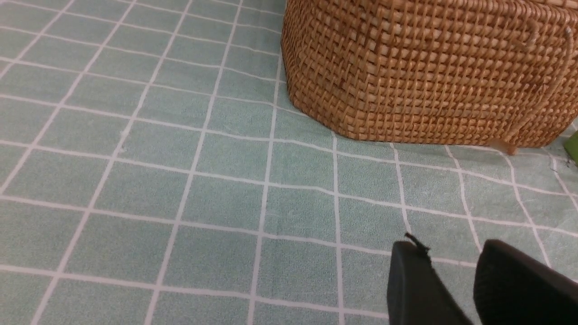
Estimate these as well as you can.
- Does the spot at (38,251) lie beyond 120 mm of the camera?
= Yep.
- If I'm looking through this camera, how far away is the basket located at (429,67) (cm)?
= 27.6
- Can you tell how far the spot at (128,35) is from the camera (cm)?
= 34.9
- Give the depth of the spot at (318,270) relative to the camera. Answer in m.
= 0.231
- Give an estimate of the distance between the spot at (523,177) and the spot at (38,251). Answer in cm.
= 33.7
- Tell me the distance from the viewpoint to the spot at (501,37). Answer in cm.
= 26.7
